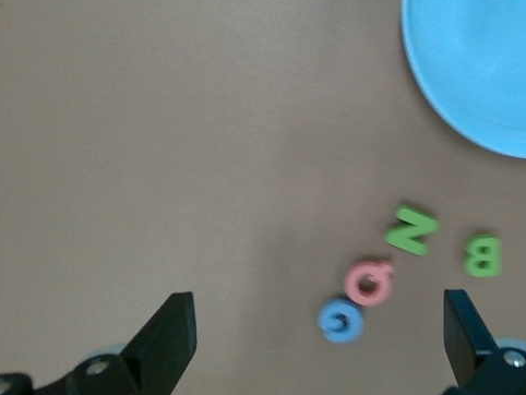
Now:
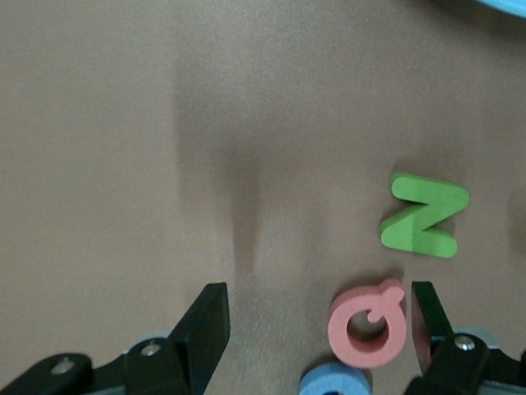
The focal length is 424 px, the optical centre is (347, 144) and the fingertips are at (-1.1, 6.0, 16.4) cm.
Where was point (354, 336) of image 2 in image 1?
[358, 286]
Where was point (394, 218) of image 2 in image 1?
[394, 229]
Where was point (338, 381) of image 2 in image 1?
[346, 309]
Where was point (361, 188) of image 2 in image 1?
[380, 209]
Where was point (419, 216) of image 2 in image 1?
[409, 230]
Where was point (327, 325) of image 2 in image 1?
[344, 277]
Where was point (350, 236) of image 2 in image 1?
[367, 232]
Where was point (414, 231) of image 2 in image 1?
[403, 238]
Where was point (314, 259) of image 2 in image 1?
[345, 240]
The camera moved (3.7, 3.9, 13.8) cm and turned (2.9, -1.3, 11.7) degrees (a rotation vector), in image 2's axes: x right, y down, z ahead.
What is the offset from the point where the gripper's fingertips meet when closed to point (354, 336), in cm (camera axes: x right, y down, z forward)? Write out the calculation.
In image 1: (358, 286)
Lens distortion: small
Without the rotation = (358, 286) rotated by (-2.9, 1.3, -11.7) degrees = (399, 304)
Parallax in x = 399 − 354 = 45 px
Pixels from centre = 399 − 347 = 52 px
Depth = (focal length × move right − pixels from centre × move ahead) ÷ parallax = (424 × 3.7 − 52 × 13.8) ÷ 45 = (1568.8 − 717.6) ÷ 45 = 851.2 ÷ 45 = 18.9 cm
Right of the camera = (x − centre x) × depth ÷ focal length = (354 − 347) × 18.9 ÷ 424 = 0.3 cm
Down from the camera = (y − centre y) × depth ÷ focal length = (336 − 144) × 18.9 ÷ 424 = 8.6 cm
From the fingertips = (right, down, depth) − fingertips = (0.3, 8.6, 18.9) − (-1.1, 6.0, 16.4) = (1.4, 2.6, 2.5) cm
Would closing now pinch that exact spot? no
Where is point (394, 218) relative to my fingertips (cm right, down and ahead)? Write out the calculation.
In image 1: (394, 229)
Lens distortion: small
Without the rotation = (394, 229) rotated by (-2.9, 1.3, -11.7) degrees = (423, 239)
Parallax in x = 423 − 394 = 29 px
Pixels from centre = 423 − 347 = 76 px
Depth = (focal length × move right − pixels from centre × move ahead) ÷ parallax = (424 × 3.7 − 76 × 13.8) ÷ 29 = (1568.8 − 1048.8) ÷ 29 = 520 ÷ 29 = 17.9 cm
Right of the camera = (x − centre x) × depth ÷ focal length = (394 − 347) × 17.9 ÷ 424 = 2.0 cm
Down from the camera = (y − centre y) × depth ÷ focal length = (218 − 144) × 17.9 ÷ 424 = 3.1 cm
From the fingertips = (right, down, depth) − fingertips = (2.0, 3.1, 17.9) − (-1.1, 6.0, 16.4) = (3.1, -2.9, 1.5) cm
Would closing now pinch that exact spot? no
